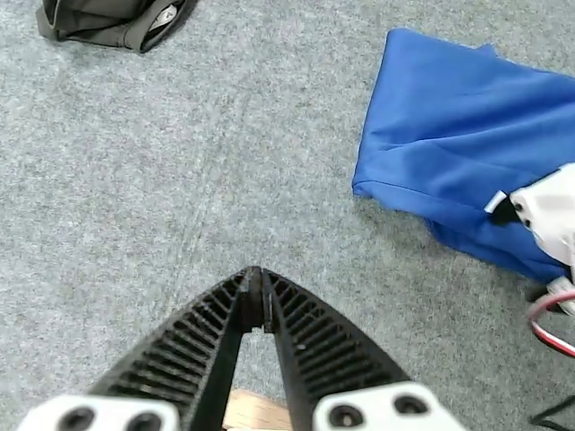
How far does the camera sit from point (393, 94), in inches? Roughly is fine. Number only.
12
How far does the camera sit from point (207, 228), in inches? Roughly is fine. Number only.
12
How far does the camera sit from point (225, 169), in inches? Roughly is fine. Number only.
12
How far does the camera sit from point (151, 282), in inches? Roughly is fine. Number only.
11
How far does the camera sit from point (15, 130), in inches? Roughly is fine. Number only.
13
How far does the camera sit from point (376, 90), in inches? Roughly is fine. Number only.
12
